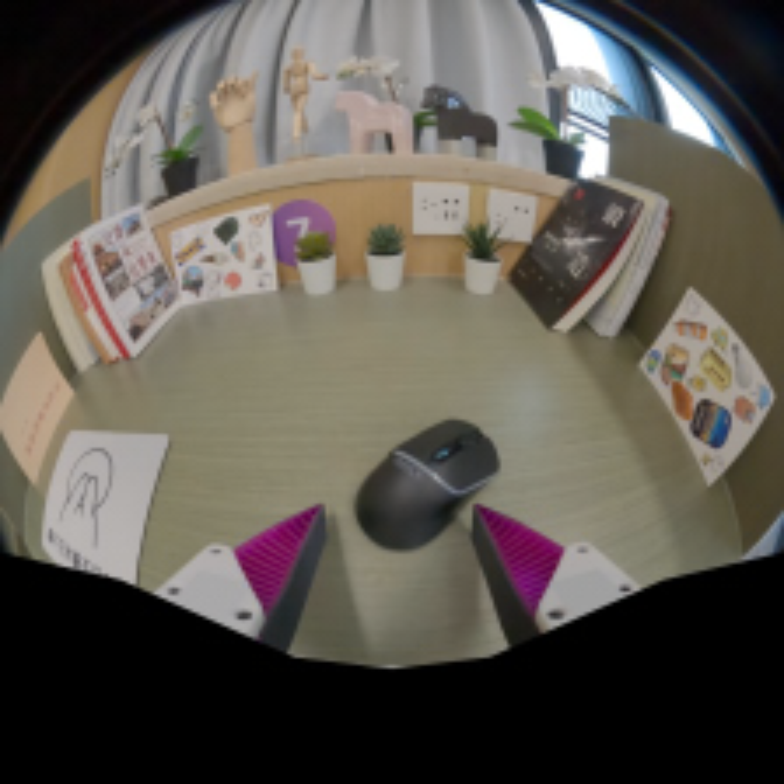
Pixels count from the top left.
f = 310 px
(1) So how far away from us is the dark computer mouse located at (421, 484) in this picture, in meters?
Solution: 0.178 m
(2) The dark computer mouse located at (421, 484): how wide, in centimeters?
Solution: 5.6 cm
